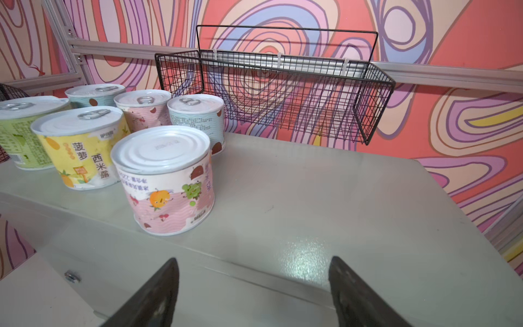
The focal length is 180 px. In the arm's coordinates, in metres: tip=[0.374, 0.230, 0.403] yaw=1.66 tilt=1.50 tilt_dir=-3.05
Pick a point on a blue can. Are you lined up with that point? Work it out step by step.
Blue can: pixel (195, 110)
Spot straight below the gripper: (247, 309)
Gap right in the image ≈ -0.070 m
Gap up in the image ≈ 0.182 m
Image right, in the arm's axes = (cos(yaw), sin(yaw)) = (cos(1.66), sin(1.66)) = (-0.089, 0.996)
Image up, in the arm's axes = (-sin(yaw), cos(yaw)) = (-0.996, -0.089)
Move = gap right · image right + gap up · image up = -0.070 · (-0.089, 0.996) + 0.182 · (-0.996, -0.089) = (-0.175, -0.086) m
Target = tip + move = (0.374, 0.230) + (-0.175, -0.086) = (0.199, 0.144) m
Length of the move = √((-0.175)² + (-0.086)²) = 0.195 m
Lined up (within 0.02 m)? 0.195 ≥ 0.02, so no
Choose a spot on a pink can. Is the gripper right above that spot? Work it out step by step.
Pink can: pixel (160, 158)
Spot straight below the gripper: (247, 309)
Gap right in the image ≈ -0.069 m
Gap up in the image ≈ 0.070 m
Image right, in the arm's axes = (cos(yaw), sin(yaw)) = (cos(1.66), sin(1.66)) = (-0.089, 0.996)
Image up, in the arm's axes = (-sin(yaw), cos(yaw)) = (-0.996, -0.089)
Move = gap right · image right + gap up · image up = -0.069 · (-0.089, 0.996) + 0.070 · (-0.996, -0.089) = (-0.064, -0.075) m
Target = tip + move = (0.374, 0.230) + (-0.064, -0.075) = (0.310, 0.155) m
Length of the move = √((-0.064)² + (-0.075)²) = 0.099 m
Lined up (within 0.02 m)? 0.099 ≥ 0.02, so no
